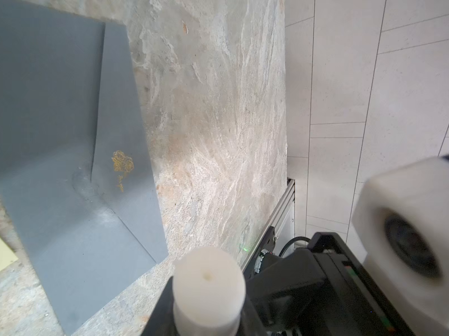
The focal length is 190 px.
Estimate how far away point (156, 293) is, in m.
0.227
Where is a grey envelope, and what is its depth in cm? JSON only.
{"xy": [38, 67], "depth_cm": 12.1}
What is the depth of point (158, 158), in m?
0.205
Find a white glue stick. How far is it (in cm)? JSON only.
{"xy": [208, 282], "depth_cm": 5.8}
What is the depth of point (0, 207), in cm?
11.6
